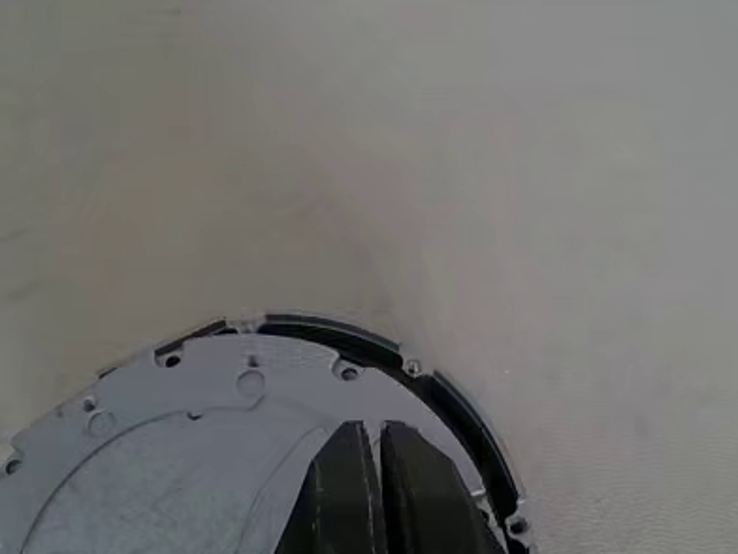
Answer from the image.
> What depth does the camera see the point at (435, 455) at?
87 millimeters
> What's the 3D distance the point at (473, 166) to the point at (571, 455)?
77 millimeters
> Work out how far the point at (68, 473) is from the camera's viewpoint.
103 millimeters
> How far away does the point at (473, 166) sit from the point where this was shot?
186 millimeters
